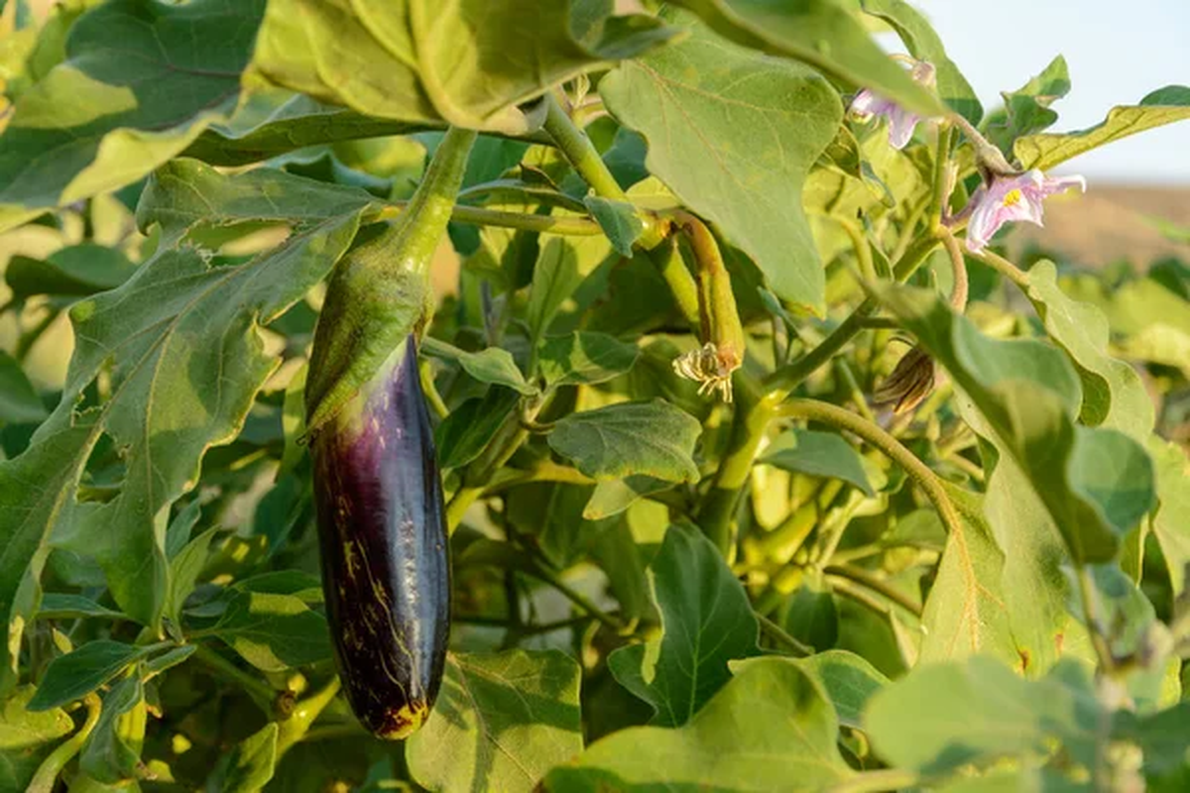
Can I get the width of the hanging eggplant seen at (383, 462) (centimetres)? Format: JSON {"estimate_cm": 4.2}
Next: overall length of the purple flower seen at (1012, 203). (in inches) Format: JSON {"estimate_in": 1.9}
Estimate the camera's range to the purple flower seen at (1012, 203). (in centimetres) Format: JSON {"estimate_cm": 88.5}
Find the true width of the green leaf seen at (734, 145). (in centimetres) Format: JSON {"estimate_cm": 6.6}
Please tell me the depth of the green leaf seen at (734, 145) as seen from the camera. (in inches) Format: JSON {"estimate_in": 30.0}
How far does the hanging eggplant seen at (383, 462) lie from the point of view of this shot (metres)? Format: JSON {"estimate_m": 0.750}
